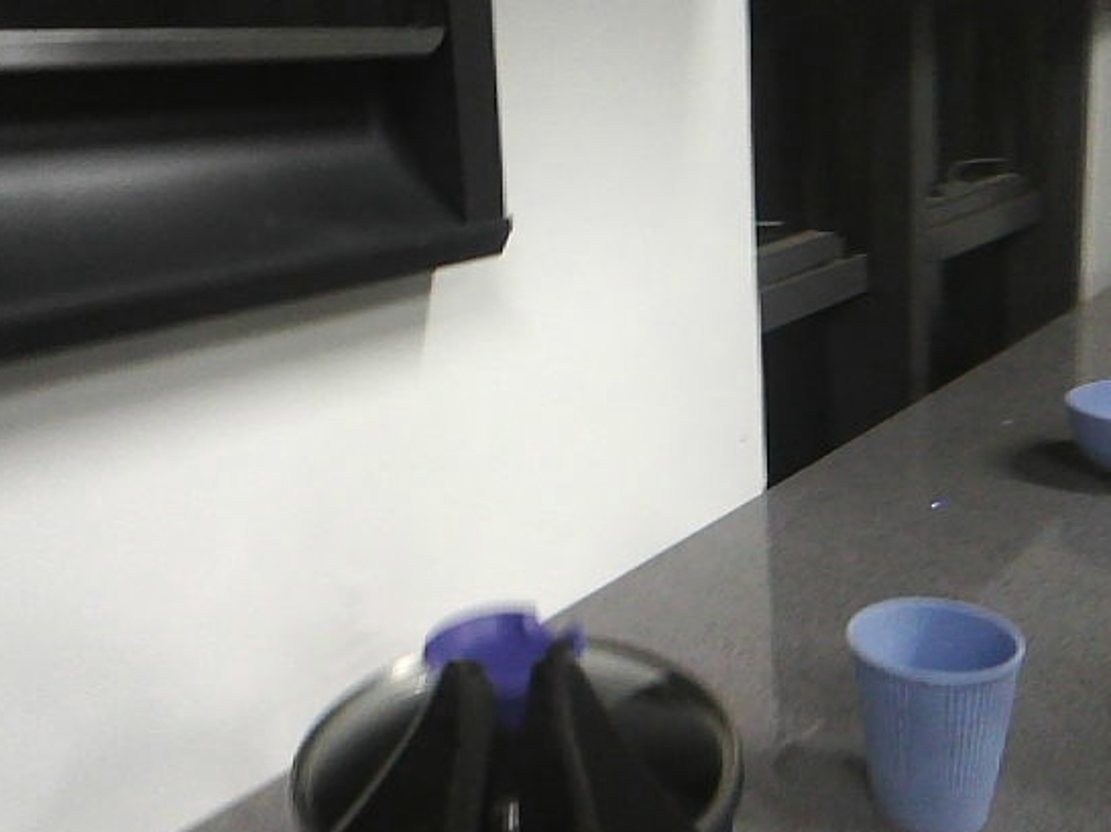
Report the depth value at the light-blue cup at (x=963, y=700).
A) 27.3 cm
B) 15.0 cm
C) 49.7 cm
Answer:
C
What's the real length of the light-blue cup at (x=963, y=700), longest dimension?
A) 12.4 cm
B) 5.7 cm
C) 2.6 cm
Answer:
A
